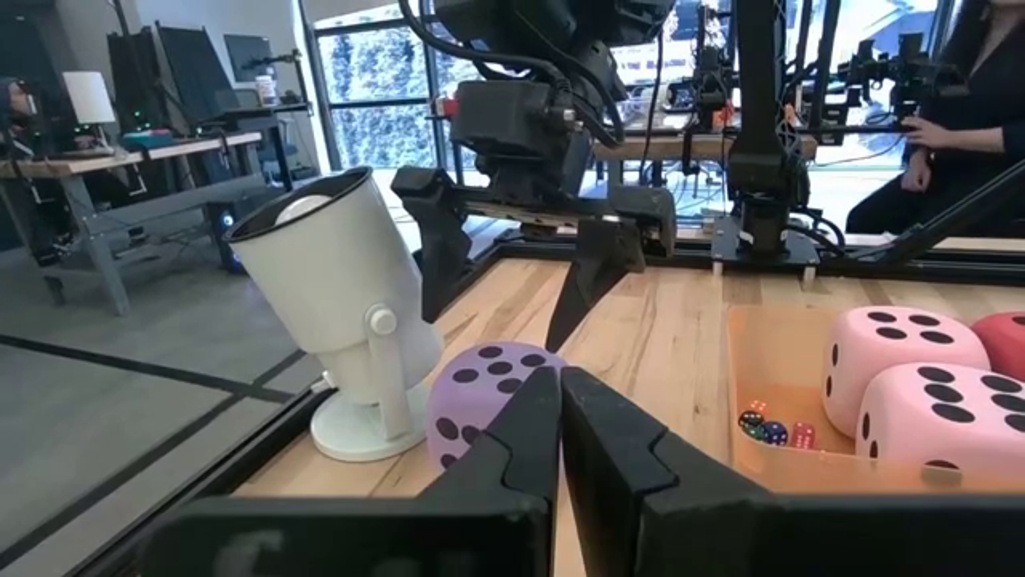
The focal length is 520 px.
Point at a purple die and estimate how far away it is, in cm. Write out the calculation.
Location: (486, 374)
Endpoints: (427, 433), (528, 345)
Span in pixels = sqrt((528 - 427)^2 + (433 - 345)^2) = 134 px
Physical span ≈ 8.9 cm
Distance = focal length * physical span / span in pixels = 520 * 8.9 / 134 = 34.5 cm
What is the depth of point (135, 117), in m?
3.346
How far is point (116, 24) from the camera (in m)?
3.741
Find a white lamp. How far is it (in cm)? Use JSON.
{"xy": [317, 246], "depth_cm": 32.3}
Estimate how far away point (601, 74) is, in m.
0.339
